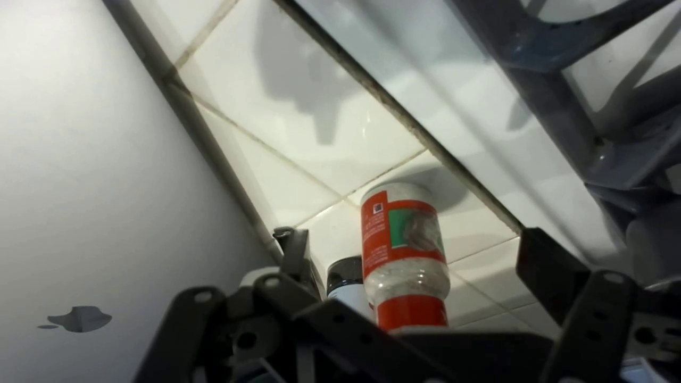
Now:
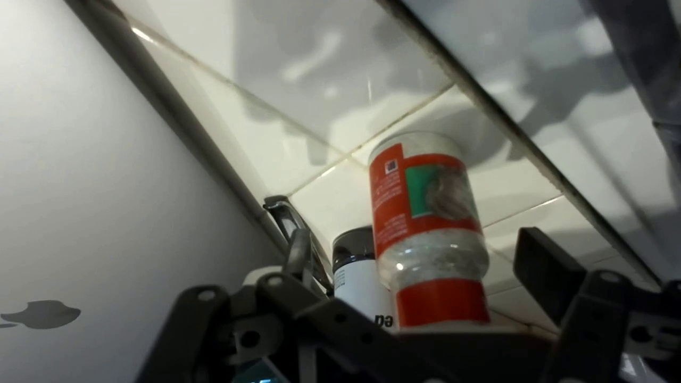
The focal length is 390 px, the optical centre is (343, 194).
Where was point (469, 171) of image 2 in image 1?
[439, 215]
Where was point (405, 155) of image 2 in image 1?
[389, 200]
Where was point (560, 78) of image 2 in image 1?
[507, 148]
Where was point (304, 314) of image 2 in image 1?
on the gripper
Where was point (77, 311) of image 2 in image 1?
[109, 318]
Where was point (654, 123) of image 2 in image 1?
[585, 184]
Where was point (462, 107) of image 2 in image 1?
[433, 166]
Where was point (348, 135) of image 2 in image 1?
[345, 182]
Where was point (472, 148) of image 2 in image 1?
[442, 197]
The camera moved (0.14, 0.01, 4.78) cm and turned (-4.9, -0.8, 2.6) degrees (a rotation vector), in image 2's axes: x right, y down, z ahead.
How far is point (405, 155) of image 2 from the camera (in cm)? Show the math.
Match in image 1: (389, 200)
Lens distortion: small
Without the rotation = (389, 200) rotated by (4.9, 0.8, -2.6) degrees = (394, 164)
Parallax in x = 394 - 405 = -11 px
Pixels from centre = 394 - 343 = 51 px
Depth = (focal length * move right - pixels from centre * move ahead) / parallax = (390 * 0.14 - 51 * 4.78) / (-11) = (54.6 - 243.78) / (-11) = -189.18 / (-11) = 17.2 cm
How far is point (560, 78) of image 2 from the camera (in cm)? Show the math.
Match in image 1: (507, 148)
Lens distortion: small
Without the rotation = (507, 148) rotated by (4.9, 0.8, -2.6) degrees = (513, 106)
Parallax in x = 513 - 560 = -47 px
Pixels from centre = 513 - 343 = 170 px
Depth = (focal length * move right - pixels from centre * move ahead) / parallax = (390 * 0.14 - 170 * 4.78) / (-47) = (54.6 - 812.6) / (-47) = -758 / (-47) = 16.1 cm
